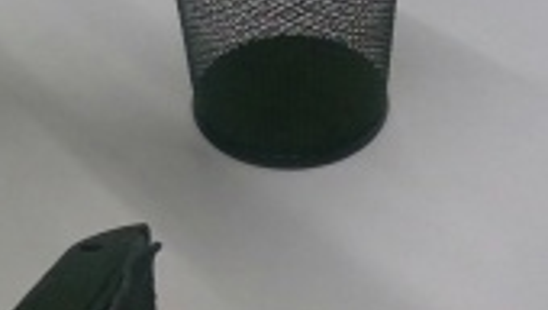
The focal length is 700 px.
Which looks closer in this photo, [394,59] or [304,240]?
[304,240]

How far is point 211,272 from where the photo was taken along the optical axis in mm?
242

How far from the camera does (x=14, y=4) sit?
371mm

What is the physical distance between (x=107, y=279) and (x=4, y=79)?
268mm

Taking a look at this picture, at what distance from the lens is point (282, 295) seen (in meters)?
0.234

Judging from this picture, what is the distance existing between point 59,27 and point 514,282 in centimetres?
24.6

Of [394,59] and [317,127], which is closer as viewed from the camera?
[317,127]

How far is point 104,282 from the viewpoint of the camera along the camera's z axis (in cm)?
8.2

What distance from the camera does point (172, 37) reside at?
34.6 centimetres

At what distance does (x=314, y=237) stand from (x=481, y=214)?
0.064m

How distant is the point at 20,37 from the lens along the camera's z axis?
0.350 meters

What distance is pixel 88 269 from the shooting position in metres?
0.086

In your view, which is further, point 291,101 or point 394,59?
point 394,59

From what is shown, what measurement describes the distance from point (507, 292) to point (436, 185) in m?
0.054

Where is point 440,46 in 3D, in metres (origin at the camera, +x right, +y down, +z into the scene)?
(0.079, -0.050, 0.335)

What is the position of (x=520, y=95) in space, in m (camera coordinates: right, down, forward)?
(0.109, -0.026, 0.308)

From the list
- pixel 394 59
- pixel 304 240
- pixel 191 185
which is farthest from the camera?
pixel 394 59

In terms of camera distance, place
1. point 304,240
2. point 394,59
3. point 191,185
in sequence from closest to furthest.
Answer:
1. point 304,240
2. point 191,185
3. point 394,59

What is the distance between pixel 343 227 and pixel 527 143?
9.0 centimetres

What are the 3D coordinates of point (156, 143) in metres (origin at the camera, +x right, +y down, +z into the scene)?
(-0.048, -0.004, 0.292)

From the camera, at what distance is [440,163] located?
0.278 meters

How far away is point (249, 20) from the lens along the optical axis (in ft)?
0.774

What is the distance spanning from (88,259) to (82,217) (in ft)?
0.596
